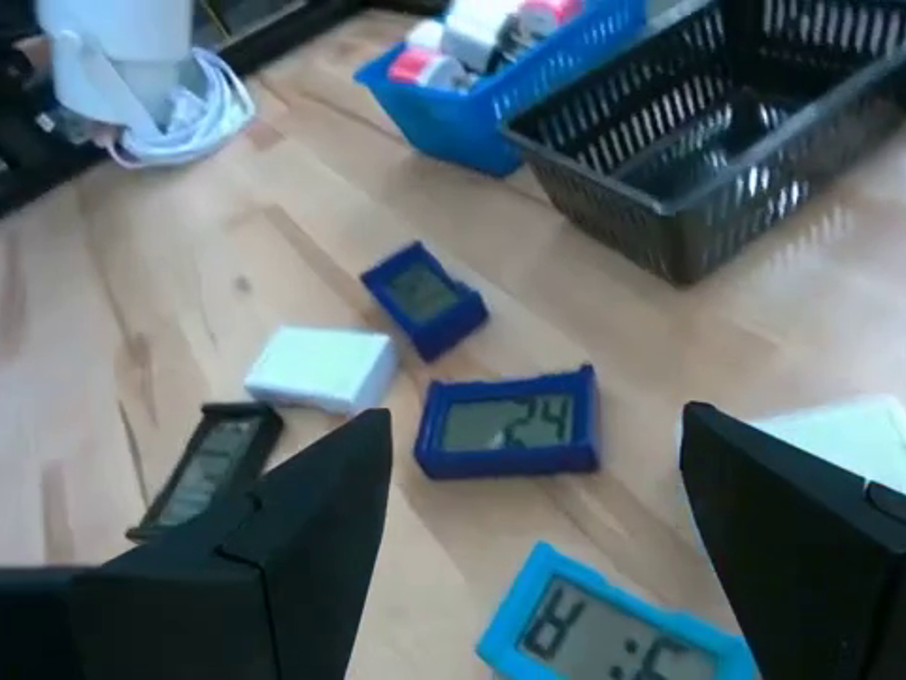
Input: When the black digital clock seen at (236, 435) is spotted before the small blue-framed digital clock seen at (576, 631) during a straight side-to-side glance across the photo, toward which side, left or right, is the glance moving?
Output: right
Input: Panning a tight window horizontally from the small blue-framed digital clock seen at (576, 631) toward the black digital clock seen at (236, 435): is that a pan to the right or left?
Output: left
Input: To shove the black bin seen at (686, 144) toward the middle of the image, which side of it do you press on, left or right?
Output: right
